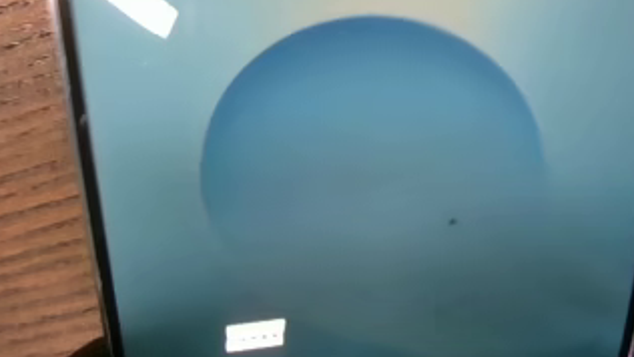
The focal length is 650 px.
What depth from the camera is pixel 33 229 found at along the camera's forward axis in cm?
9.5

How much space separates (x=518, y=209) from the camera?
0.247 feet

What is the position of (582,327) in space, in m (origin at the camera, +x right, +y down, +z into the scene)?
(0.034, 0.019, 0.081)

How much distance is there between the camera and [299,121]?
7.3cm

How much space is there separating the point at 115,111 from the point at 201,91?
1.0 cm

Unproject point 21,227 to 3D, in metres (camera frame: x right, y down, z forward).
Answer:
(-0.041, 0.007, 0.095)

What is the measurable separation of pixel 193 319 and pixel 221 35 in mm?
36

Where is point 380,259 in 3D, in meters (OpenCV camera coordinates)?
(0.008, 0.010, 0.079)

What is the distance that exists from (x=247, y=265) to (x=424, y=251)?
21mm

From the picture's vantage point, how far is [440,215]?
7.6 centimetres

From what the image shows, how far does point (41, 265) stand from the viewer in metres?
0.10

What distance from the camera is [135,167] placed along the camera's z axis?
0.252 feet

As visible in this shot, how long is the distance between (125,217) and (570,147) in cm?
5.3

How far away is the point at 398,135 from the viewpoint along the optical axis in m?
0.07

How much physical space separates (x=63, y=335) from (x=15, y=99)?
0.121 feet

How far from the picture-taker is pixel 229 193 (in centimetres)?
7.7

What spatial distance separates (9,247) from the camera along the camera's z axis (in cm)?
9.6

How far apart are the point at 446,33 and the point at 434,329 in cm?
3.8
